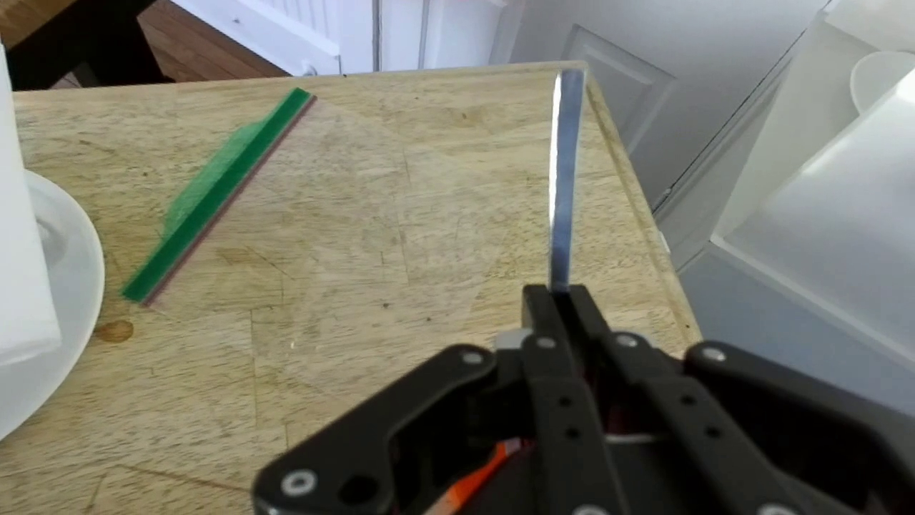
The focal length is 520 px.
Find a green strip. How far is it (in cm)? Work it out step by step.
Location: (222, 200)
Endpoints: (131, 299), (300, 89)
Span in pixels = sqrt((300 - 131)**2 + (299 - 89)**2) = 270 px
Real span ~ 16.6 cm
Depth = focal length * real span / span in pixels = 520 * 16.6 / 270 = 32.0 cm
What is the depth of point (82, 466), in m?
0.23
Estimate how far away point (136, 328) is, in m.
0.27
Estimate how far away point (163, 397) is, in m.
0.25
